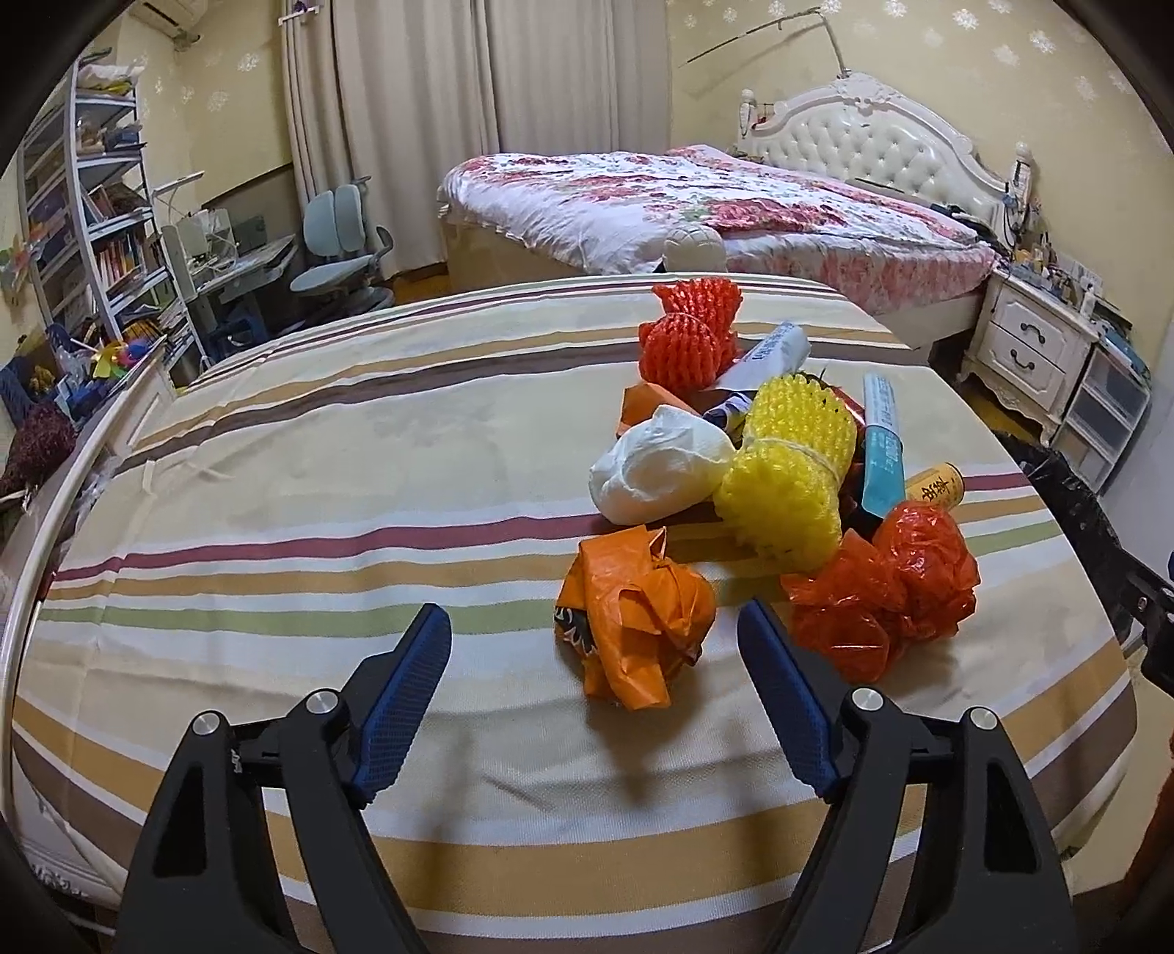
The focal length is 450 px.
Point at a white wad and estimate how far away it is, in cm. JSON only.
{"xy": [660, 466], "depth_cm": 15.5}
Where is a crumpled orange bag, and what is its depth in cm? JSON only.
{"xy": [634, 630], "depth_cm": 11.3}
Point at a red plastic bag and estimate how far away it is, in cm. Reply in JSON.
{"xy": [894, 595], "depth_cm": 11.0}
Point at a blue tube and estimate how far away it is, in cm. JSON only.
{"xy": [885, 448], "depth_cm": 16.2}
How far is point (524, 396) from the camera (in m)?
0.255
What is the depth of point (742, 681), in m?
0.132
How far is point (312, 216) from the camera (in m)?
1.668
